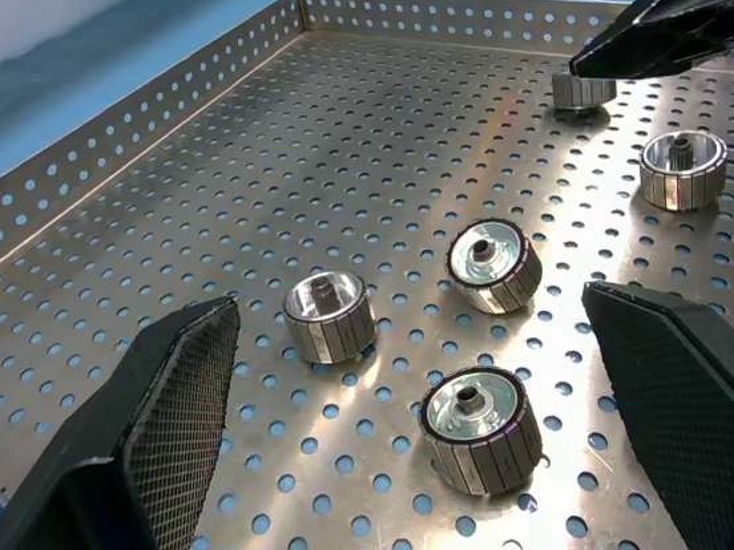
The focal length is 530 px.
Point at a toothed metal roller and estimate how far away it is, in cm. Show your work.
Location: (495, 267)
Opposite edges: (464, 228), (522, 305)
Size in the image = √((522 - 464)² + (305 - 228)²) = 96 px
Physical size ≈ 4.0 cm
Distance = focal length · physical size / size in the image = 530 · 4.0 / 96 = 22.1 cm
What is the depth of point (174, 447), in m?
0.07
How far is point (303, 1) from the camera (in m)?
0.45
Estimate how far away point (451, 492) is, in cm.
16.9
